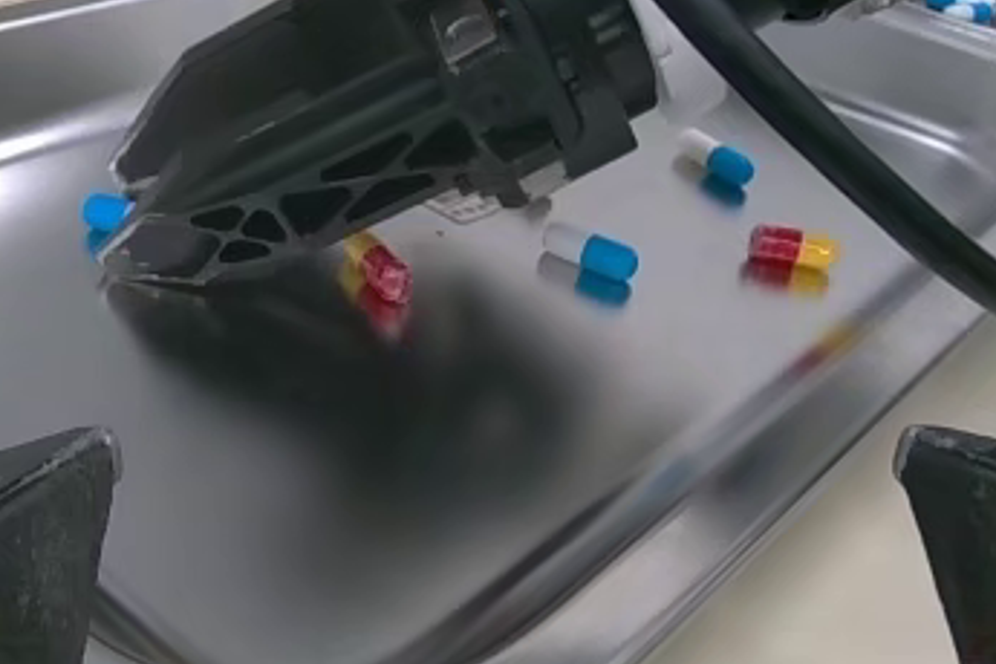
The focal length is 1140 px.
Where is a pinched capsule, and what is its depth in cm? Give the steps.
Location: (780, 246)
Edge pixels: (748, 244), (835, 250)
Span in pixels = √((835 - 748)² + (250 - 244)²) = 87 px
Actual span ≈ 1.8 cm
Depth = focal length × actual span / span in pixels = 1140 × 1.8 / 87 = 23.6 cm
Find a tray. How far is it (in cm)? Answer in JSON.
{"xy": [396, 549], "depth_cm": 16.2}
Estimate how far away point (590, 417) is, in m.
0.19
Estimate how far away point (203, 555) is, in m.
0.15
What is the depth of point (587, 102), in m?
0.17
